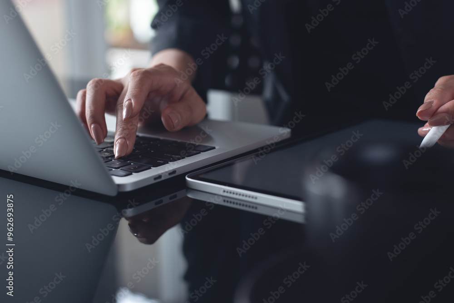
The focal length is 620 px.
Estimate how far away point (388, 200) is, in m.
0.435
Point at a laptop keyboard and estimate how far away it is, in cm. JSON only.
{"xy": [146, 154], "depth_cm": 52.4}
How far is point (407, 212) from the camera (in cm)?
42.4
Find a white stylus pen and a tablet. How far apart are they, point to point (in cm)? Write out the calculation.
White stylus pen: at (433, 136), depth ≈ 52.5 cm
Tablet: at (251, 186), depth ≈ 45.9 cm
Offset in the image plane ≈ 16.3 cm
Depth offset = 52.5 − 45.9 = 6.6 cm
Total distance = √(offset in the image plane² + depth offset²) = √(16.3² + 6.6²) = 17.6 cm
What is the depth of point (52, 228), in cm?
42.9
